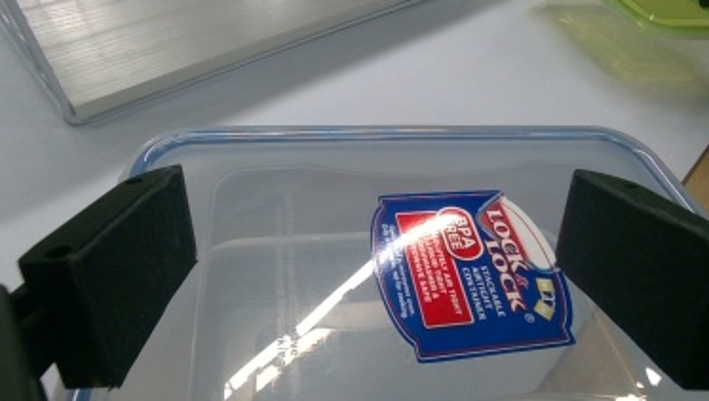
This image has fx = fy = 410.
Judge whether the lid located at (325, 244) lies more than 10 in away from the camera.
No
Judge whether the spot at (272, 306) lies more than 3.8 in away from the camera.
Yes
Judge whether the spot at (18, 151) lies more than 4.9 in away from the camera.
Yes
Judge whether the spot at (293, 23) lies more than 5.7 in away from the camera.
Yes
Judge whether the spot at (46, 40) lies more than 6 in away from the camera.
Yes
Judge whether the spot at (16, 114) lies more than 15 in away from the camera.
No
the camera and the spot at (229, 240) less than 18 in apart?
Yes
If I'm looking through this camera, how far away is the spot at (563, 82), in inches?
12.3 in
